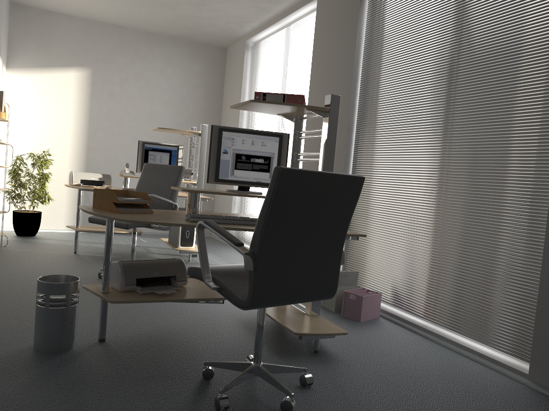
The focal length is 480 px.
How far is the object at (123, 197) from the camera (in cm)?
280.8
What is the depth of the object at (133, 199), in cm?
273.7
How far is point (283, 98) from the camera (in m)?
3.121
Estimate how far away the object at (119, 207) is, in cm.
281.1
